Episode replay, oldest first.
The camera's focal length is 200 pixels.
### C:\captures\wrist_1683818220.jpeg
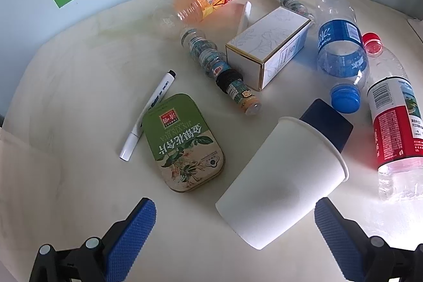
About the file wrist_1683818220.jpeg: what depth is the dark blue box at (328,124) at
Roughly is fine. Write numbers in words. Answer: One hundred seventy-seven millimetres.
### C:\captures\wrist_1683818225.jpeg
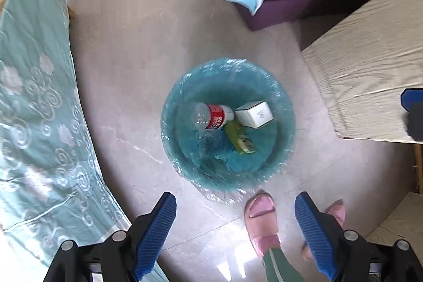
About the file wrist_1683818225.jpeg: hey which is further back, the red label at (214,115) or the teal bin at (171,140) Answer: The red label.
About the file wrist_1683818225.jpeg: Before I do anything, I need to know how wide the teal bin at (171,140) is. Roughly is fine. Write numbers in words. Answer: Two hundred forty-two millimetres.
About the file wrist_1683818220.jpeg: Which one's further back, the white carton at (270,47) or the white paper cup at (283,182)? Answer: The white carton.
